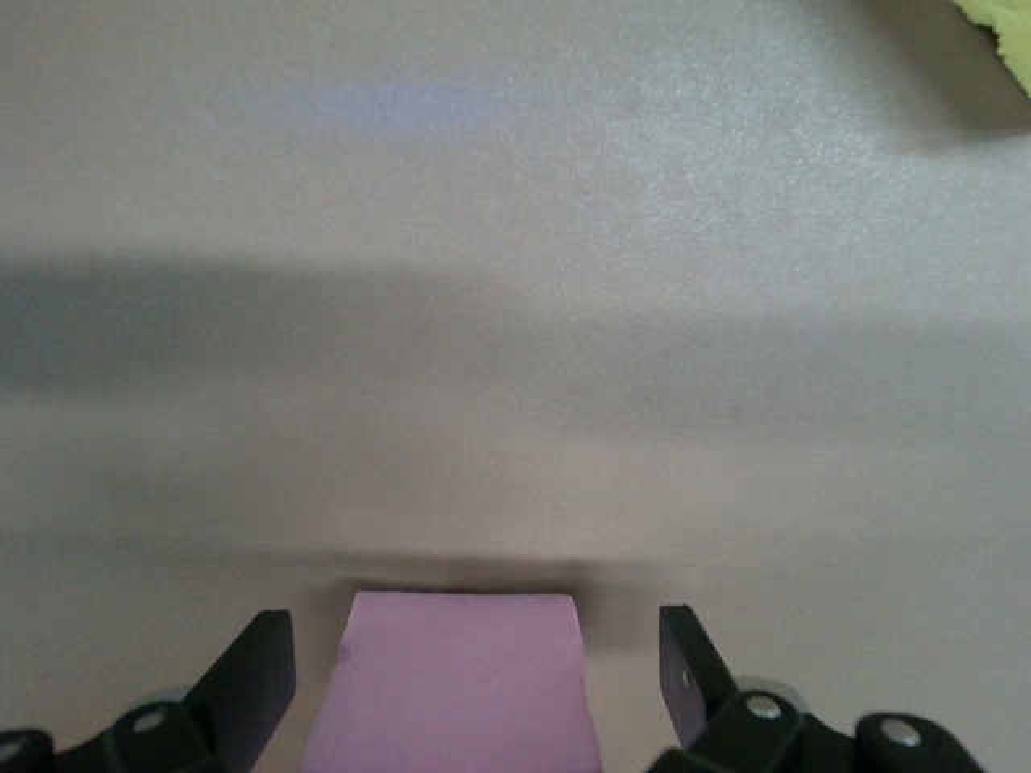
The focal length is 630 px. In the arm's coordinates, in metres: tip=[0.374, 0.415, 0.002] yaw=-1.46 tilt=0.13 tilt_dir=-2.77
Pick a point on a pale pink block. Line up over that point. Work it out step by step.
Pale pink block: pixel (448, 683)
Going straight down, the gripper lands at: (478, 615)
Gap right in the image ~ -0.006 m
Gap up in the image ~ 0.003 m
Image right, in the arm's axes = (cos(yaw), sin(yaw)) = (cos(-1.46), sin(-1.46)) = (0.111, -0.994)
Image up, in the arm's axes = (-sin(yaw), cos(yaw)) = (0.994, 0.111)
Move = gap right * image right + gap up * image up = -0.006 * (0.111, -0.994) + 0.003 * (0.994, 0.111) = (0.002, 0.006) m
Target = tip + move = (0.374, 0.415) + (0.002, 0.006) = (0.376, 0.421) m
Distance to move = sqrt(0.002**2 + 0.006**2) = 0.006 m
Lined up before moving (within 0.02 m)? 0.006 < 0.02, so yes
